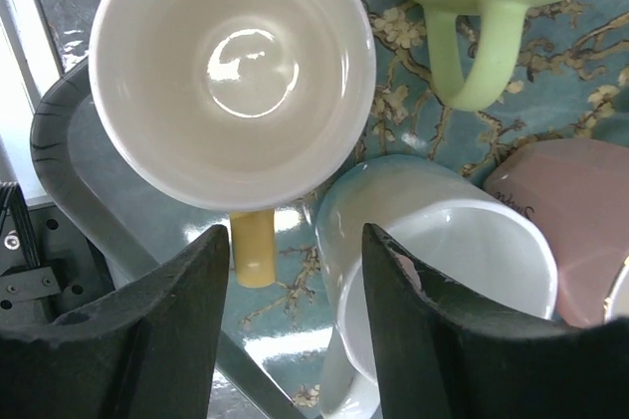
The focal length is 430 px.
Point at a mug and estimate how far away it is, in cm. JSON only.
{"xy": [232, 43], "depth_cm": 19.3}
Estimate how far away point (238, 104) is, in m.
0.201
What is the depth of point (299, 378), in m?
0.275
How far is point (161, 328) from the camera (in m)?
0.078
